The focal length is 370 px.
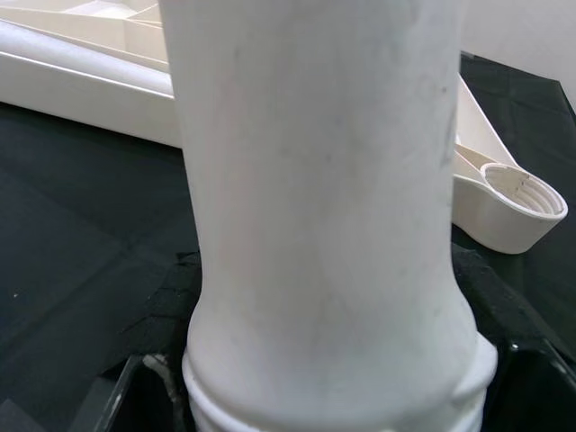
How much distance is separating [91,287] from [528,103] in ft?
1.842

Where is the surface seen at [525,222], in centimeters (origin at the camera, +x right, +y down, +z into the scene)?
(13.9, 0.3, 21.9)

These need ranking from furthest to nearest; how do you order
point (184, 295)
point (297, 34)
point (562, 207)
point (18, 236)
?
point (562, 207)
point (18, 236)
point (184, 295)
point (297, 34)

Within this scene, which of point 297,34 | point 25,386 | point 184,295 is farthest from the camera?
point 25,386

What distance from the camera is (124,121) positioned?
0.783 feet

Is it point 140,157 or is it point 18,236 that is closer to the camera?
point 18,236

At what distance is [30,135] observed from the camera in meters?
0.233

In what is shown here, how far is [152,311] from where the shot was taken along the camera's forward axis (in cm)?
6.7

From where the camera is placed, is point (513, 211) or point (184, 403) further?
point (513, 211)

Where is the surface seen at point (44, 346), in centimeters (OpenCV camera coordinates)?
(-9.3, 4.9, 13.9)

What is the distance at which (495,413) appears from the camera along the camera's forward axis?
6.3cm

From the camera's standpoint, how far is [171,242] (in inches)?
7.47

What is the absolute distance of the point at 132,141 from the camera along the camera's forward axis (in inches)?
9.82

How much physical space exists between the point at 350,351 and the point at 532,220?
0.212 meters

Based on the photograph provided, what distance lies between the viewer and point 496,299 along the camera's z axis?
2.64 inches

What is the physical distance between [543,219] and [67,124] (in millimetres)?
310

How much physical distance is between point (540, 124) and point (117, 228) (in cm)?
47.6

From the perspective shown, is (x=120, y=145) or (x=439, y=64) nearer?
(x=439, y=64)

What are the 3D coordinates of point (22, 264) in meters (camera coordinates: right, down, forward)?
(-0.120, 0.021, 0.163)

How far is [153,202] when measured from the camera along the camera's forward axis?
210mm

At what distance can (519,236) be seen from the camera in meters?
0.227

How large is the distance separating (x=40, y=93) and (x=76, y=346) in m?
0.176

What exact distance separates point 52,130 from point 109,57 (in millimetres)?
62
